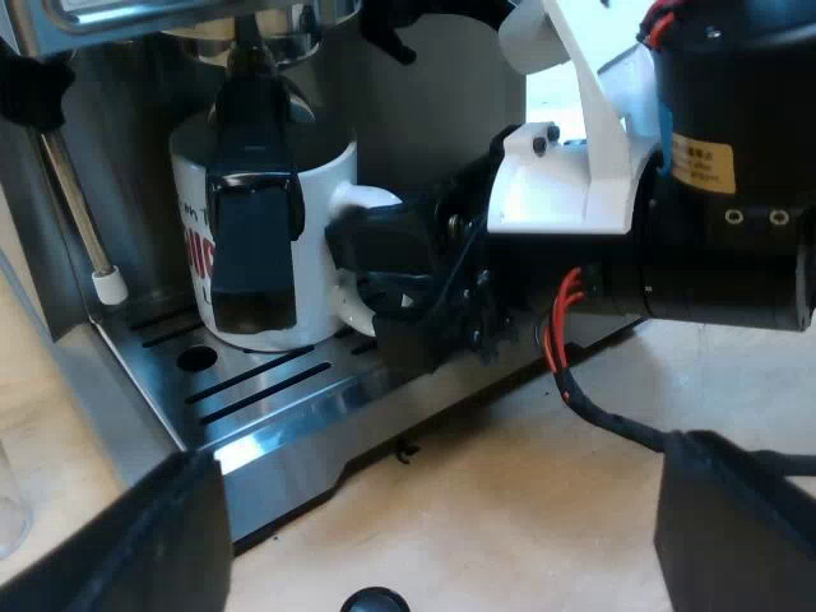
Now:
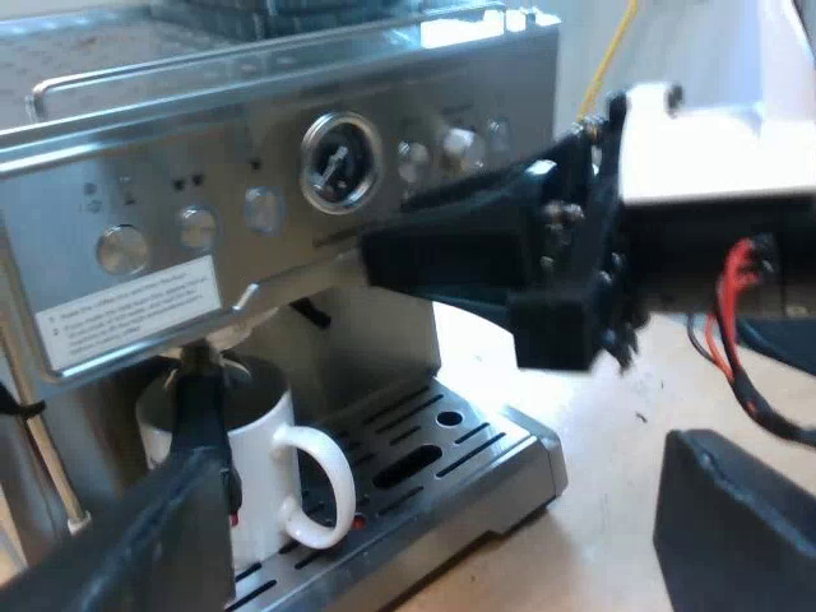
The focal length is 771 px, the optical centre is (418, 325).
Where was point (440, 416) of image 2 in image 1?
hidden
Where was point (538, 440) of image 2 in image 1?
hidden
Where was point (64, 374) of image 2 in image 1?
[79, 19]
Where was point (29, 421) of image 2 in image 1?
[45, 139]
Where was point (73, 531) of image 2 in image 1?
[98, 284]
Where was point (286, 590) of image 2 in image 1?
[340, 376]
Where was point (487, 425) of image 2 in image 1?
hidden
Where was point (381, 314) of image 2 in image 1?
[465, 85]
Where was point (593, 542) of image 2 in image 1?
[687, 370]
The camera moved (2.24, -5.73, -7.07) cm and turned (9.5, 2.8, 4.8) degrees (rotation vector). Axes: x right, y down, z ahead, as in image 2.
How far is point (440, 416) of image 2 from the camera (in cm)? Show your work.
In image 1: hidden, so can't triangulate
Estimated depth ~ 55.5 cm
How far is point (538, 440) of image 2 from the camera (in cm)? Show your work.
In image 1: hidden, so can't triangulate
Estimated depth ~ 52.9 cm
